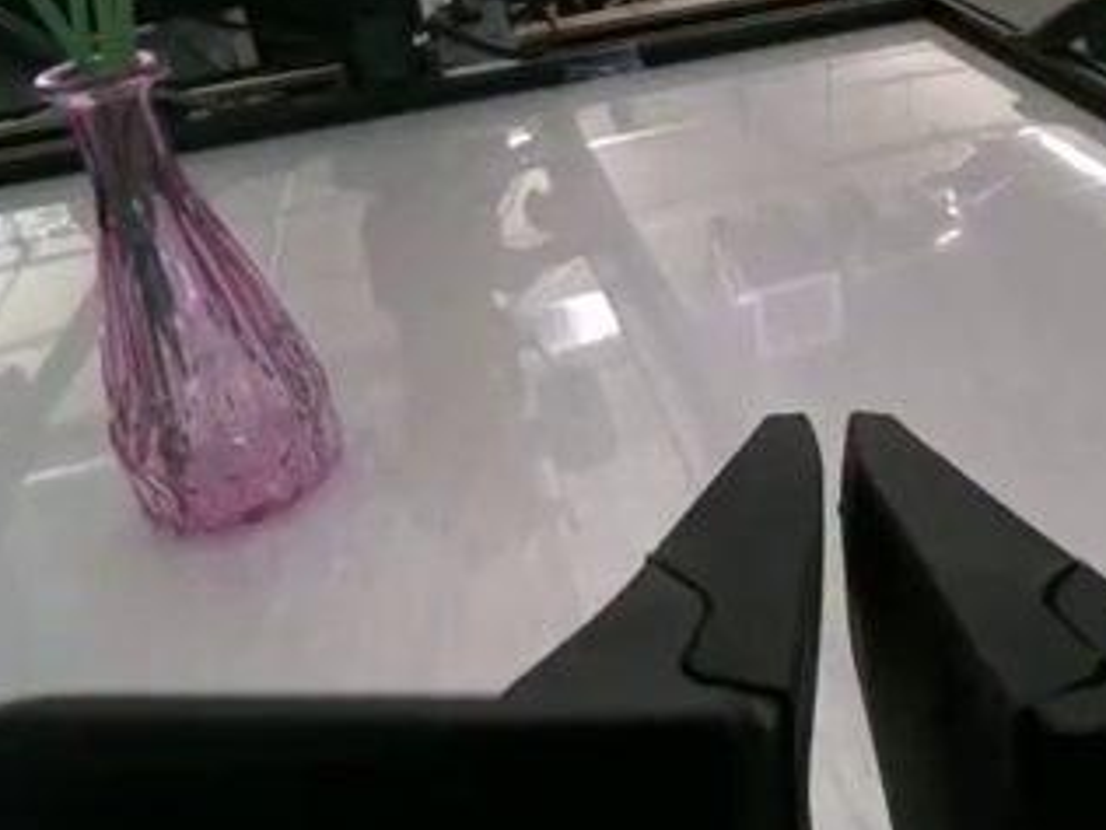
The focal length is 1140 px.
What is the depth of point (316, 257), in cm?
54.7
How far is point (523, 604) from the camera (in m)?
0.32
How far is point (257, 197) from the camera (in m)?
0.62
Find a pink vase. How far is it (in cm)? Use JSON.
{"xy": [215, 386], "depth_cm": 36.2}
